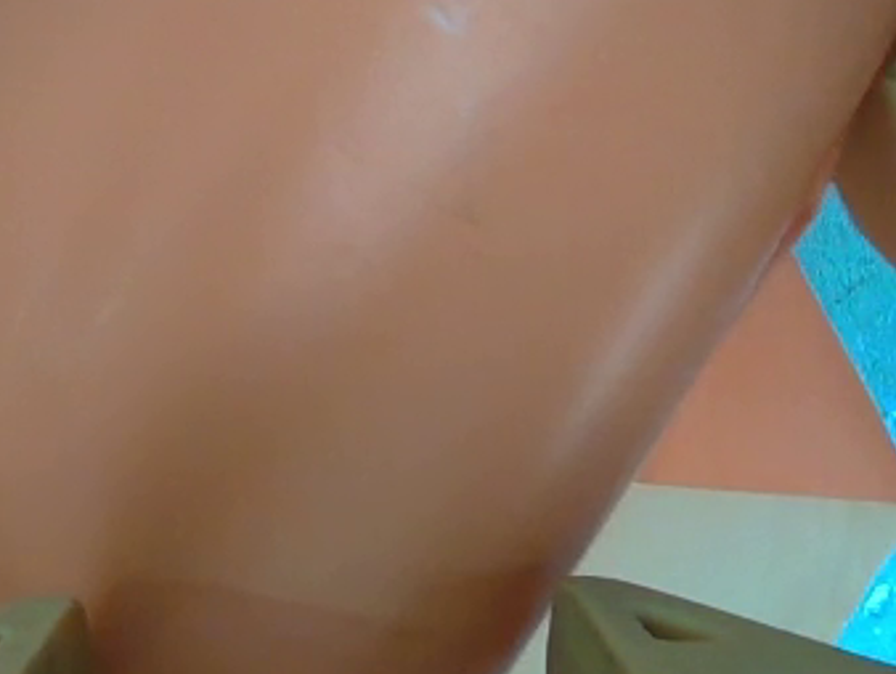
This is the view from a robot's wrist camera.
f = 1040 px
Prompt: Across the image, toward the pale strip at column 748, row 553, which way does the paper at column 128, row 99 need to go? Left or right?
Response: Right

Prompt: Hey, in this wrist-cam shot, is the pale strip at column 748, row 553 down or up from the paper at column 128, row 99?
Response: Down

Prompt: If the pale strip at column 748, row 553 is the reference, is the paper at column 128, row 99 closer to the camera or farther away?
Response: Closer

